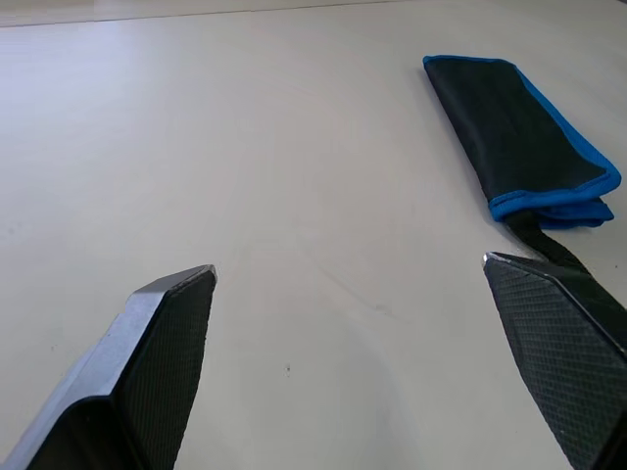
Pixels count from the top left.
Question: Which has more distance from the camera: the spot at pixel (494, 84) or the spot at pixel (376, 373)?
Answer: spot at pixel (494, 84)

Question: Which has more distance from the camera: the spot at pixel (571, 349) or the spot at pixel (499, 289)?
Answer: spot at pixel (499, 289)

Question: Which has more distance from the camera: the spot at pixel (431, 93) or the spot at pixel (393, 255)?
Answer: spot at pixel (431, 93)

Question: please estimate depth for the spot at pixel (365, 272)
Use centimeters. Digits only.
Answer: 16.7

Question: What distance is there between the spot at pixel (494, 84) and the spot at pixel (431, 93) in centimeters? Digits only.
Answer: 5.1

